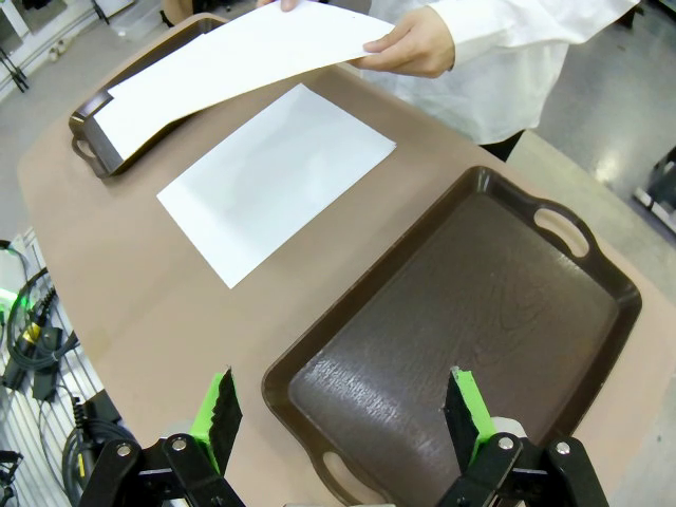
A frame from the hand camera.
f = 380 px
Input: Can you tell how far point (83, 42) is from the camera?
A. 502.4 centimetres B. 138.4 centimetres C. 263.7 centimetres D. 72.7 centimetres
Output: C.
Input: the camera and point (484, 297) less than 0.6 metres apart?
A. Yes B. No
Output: A.
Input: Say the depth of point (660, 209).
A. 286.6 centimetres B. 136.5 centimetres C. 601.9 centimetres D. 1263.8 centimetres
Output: B.
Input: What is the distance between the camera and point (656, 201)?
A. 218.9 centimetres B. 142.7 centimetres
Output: B.
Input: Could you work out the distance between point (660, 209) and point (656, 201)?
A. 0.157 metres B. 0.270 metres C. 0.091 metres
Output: C.
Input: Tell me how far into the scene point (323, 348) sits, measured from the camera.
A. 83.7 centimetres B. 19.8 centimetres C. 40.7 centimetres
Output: C.
